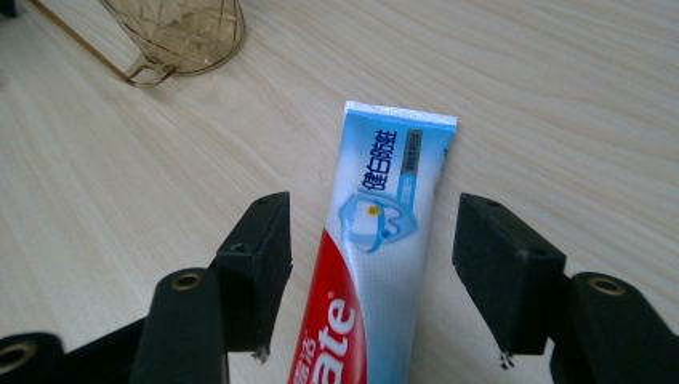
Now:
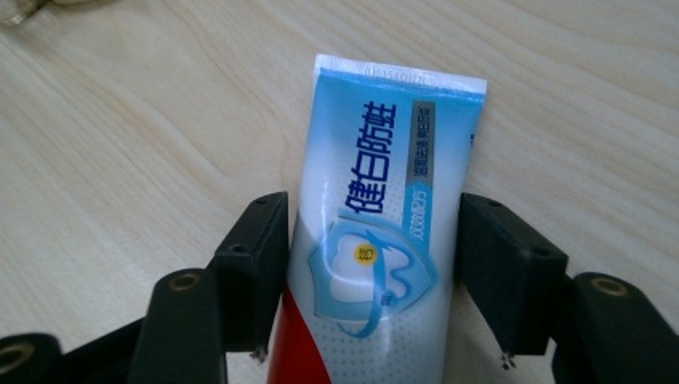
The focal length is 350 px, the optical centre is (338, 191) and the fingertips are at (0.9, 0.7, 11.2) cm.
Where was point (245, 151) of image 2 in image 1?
[297, 161]
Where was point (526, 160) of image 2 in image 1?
[484, 168]
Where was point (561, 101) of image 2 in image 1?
[509, 131]
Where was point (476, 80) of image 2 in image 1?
[450, 117]
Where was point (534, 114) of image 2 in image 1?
[490, 139]
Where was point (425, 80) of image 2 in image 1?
[416, 117]
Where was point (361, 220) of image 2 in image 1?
[371, 193]
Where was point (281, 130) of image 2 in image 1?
[321, 149]
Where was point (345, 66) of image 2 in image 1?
[364, 108]
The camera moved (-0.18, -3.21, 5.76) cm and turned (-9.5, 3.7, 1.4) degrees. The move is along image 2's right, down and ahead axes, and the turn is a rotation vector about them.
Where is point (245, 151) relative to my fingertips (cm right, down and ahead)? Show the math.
In image 1: (297, 161)
Lens distortion: small
With the camera's turn undone = (297, 161) rotated by (9.5, -3.7, -1.4) degrees = (271, 102)
Disparity in y = 102 - 151 = -49 px
Pixels from centre = 102 - 191 = -89 px
Depth = (focal length × move down - pixels from centre × move ahead) / disparity = (350 × (-3.21) - (-89) × 5.76) / (-49) = (-1123.5 - (-512.64)) / (-49) = -610.86 / (-49) = 12.5 cm
Right of the camera = (x - centre x) × depth / focal length = (245 - 338) × 12.5 / 350 = -3.3 cm
Down from the camera = (y - centre y) × depth / focal length = (151 - 191) × 12.5 / 350 = -1.4 cm
From the fingertips = (right, down, depth) - fingertips = (-3.3, -1.4, 12.5) - (0.9, 0.7, 11.2) = (-4.2, -2.1, 1.3) cm
Between the fingers? no
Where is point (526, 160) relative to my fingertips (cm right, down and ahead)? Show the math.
In image 1: (484, 168)
Lens distortion: small
With the camera's turn undone = (484, 168) rotated by (9.5, -3.7, -1.4) degrees = (460, 106)
Disparity in x = 460 - 526 = -66 px
Pixels from centre = 460 - 338 = 122 px
Depth = (focal length × move right - pixels from centre × move ahead) / disparity = (350 × (-0.18) - 122 × 5.76) / (-66) = (-63 - 702.72) / (-66) = -765.72 / (-66) = 11.6 cm
Right of the camera = (x - centre x) × depth / focal length = (526 - 338) × 11.6 / 350 = 6.2 cm
Down from the camera = (y - centre y) × depth / focal length = (160 - 191) × 11.6 / 350 = -1.0 cm
From the fingertips = (right, down, depth) - fingertips = (6.2, -1.0, 11.6) - (0.9, 0.7, 11.2) = (5.3, -1.7, 0.4) cm
Between the fingers? no
